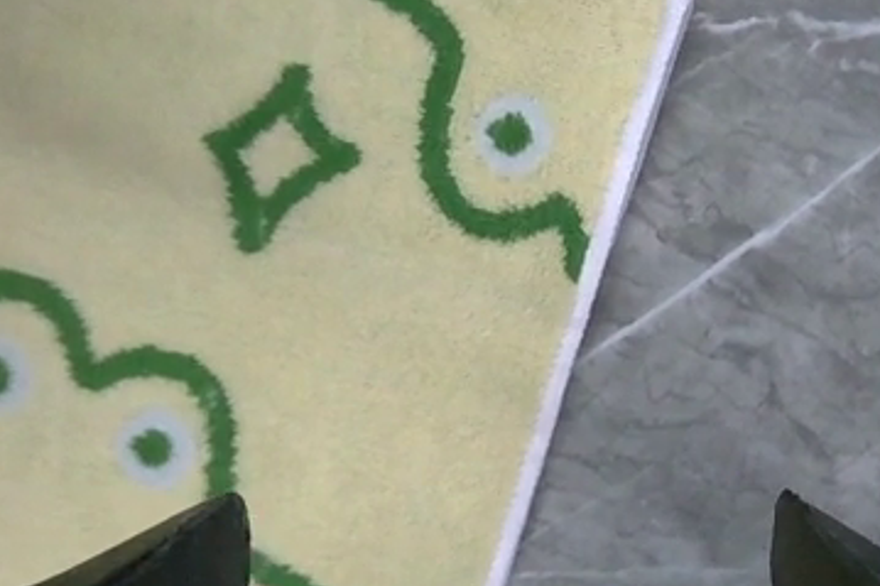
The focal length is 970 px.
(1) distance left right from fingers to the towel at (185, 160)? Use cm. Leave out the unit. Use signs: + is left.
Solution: 8.6
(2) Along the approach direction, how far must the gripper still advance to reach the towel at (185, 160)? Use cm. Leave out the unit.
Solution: 12.2
